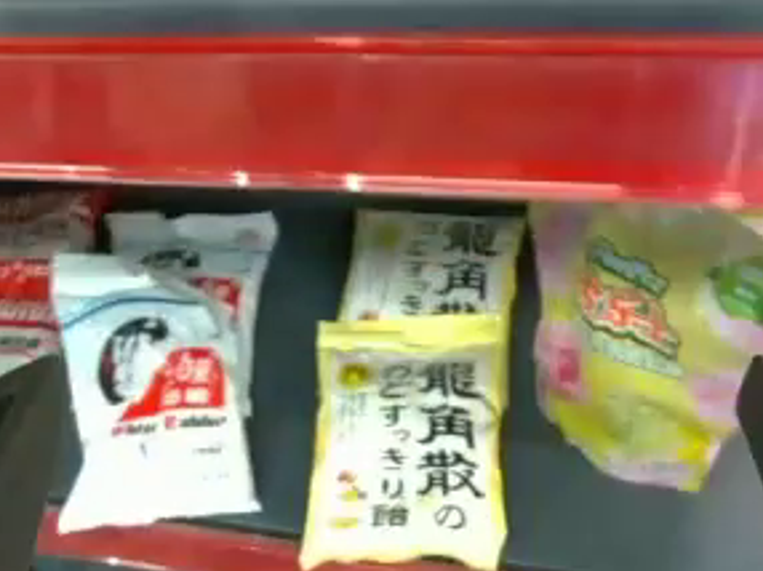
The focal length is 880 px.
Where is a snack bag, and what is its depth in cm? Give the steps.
Location: (404, 505)
Edge pixels: (317, 440), (496, 443)
Apparent size = √((496 - 317)² + (443 - 440)²) = 179 px
True size ≈ 12.5 cm
Distance from the camera = focal length × true size / apparent size = 880 × 12.5 / 179 = 61.5 cm
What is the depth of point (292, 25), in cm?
23.1
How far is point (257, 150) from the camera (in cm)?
24.7
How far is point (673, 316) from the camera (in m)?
0.490
